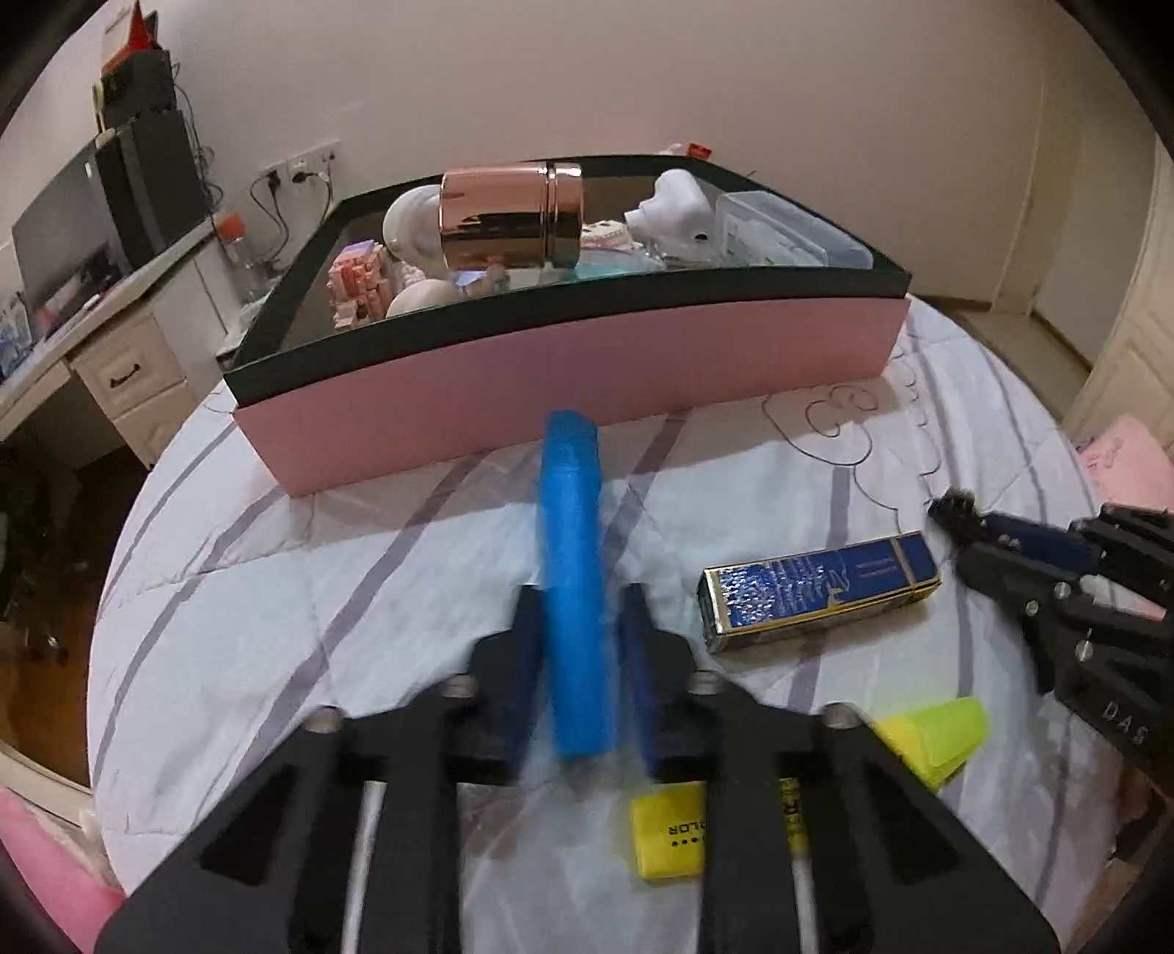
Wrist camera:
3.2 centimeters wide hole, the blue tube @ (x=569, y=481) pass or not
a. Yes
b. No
a
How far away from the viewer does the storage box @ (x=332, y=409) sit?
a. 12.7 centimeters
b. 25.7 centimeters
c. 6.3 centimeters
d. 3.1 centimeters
a
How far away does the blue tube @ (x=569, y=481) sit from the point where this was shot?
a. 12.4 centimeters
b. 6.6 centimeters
a
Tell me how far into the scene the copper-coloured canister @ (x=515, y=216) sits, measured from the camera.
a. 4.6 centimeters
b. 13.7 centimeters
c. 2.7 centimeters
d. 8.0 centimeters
b
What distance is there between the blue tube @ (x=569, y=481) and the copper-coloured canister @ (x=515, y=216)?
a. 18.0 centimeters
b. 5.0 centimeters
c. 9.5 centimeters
c
